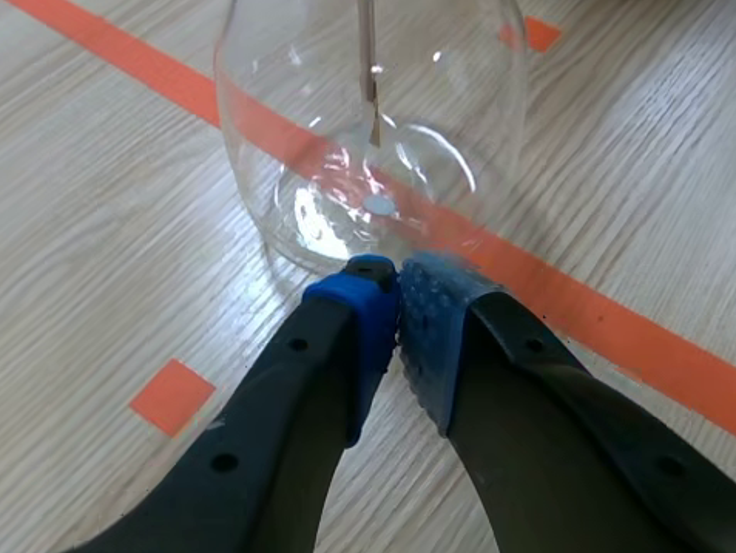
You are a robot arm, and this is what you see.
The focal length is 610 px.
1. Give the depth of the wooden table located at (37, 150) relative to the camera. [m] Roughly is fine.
0.25 meters.
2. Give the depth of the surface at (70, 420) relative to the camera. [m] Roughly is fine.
0.18 meters.
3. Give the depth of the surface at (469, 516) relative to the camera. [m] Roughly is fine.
0.16 meters.
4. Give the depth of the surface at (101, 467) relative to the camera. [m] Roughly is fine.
0.18 meters.
